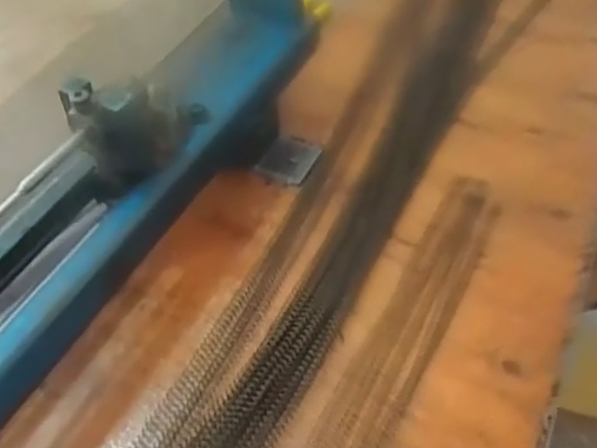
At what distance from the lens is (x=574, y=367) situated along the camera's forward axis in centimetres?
112.2

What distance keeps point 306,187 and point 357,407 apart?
0.667 feet

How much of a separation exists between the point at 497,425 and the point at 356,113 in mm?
313

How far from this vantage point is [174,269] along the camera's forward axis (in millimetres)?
495

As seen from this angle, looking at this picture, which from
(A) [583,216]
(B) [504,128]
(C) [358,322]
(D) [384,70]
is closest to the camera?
(C) [358,322]

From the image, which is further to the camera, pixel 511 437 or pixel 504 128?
pixel 504 128

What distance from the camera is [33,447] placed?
405mm

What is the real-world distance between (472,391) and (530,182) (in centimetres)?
20.3

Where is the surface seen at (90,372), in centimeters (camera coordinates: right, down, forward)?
(-14.8, 10.6, 44.0)

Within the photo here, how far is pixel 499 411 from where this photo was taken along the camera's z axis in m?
0.415

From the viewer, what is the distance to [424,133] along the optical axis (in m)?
0.578

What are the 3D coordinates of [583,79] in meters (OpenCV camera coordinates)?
(0.291, -0.148, 0.633)

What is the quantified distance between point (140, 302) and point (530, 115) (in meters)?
0.396

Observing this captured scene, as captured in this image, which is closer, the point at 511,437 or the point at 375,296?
the point at 511,437

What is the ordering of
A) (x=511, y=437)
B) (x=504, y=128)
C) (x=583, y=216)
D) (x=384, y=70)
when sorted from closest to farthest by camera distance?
(x=511, y=437) < (x=583, y=216) < (x=504, y=128) < (x=384, y=70)

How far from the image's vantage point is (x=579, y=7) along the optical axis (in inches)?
28.31

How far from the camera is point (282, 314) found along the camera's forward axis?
0.466m

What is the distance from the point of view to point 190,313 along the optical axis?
469 millimetres

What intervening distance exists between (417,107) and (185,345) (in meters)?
0.317

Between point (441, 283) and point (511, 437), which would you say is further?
point (441, 283)

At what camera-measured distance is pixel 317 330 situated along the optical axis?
45.8 centimetres

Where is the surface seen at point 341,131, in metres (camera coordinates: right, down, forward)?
(0.041, -0.087, 0.583)

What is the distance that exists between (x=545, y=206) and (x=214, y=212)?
0.279 meters
